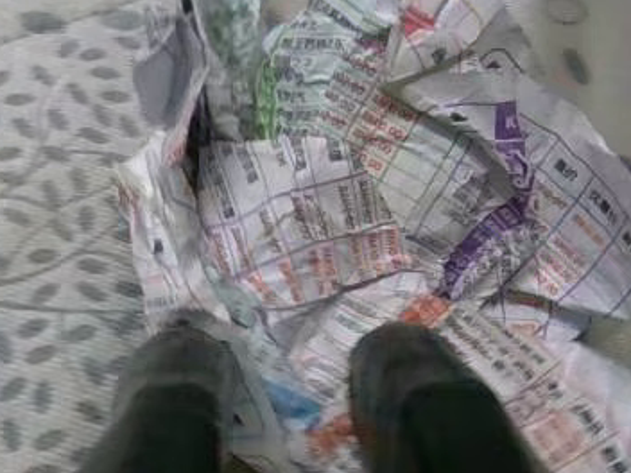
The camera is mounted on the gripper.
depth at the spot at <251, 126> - 5.4 inches
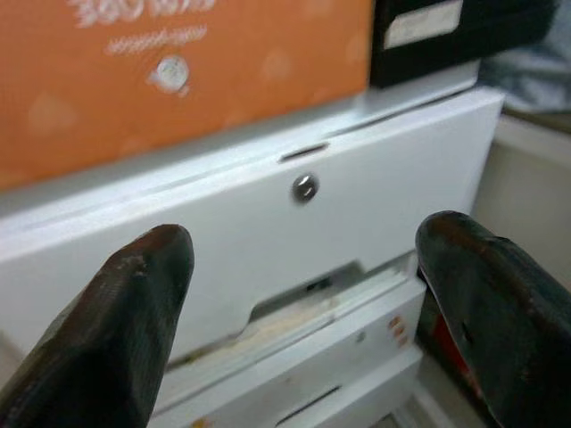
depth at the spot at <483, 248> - 2.9 inches
